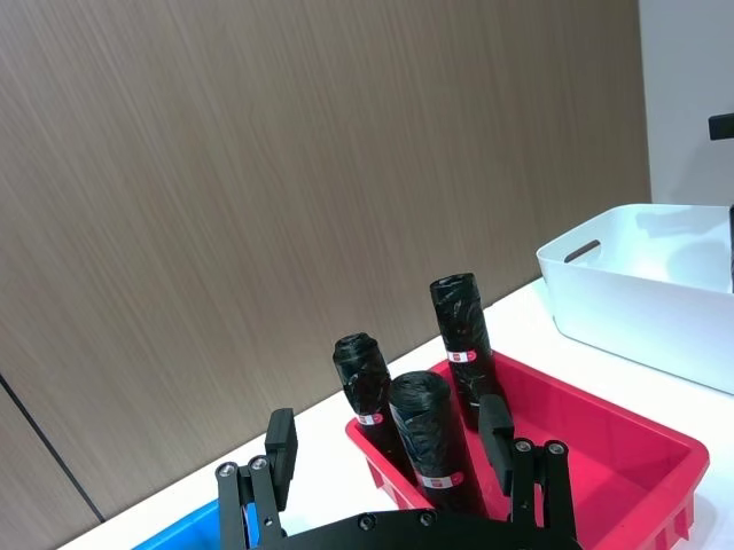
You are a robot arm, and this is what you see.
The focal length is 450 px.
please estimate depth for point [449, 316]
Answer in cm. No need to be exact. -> about 43 cm
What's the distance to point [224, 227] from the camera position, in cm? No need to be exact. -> about 52 cm
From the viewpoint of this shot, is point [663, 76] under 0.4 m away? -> no
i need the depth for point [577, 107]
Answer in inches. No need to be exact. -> about 28 in
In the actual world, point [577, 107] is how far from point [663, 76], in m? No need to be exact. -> about 0.17 m
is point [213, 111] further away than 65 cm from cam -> no
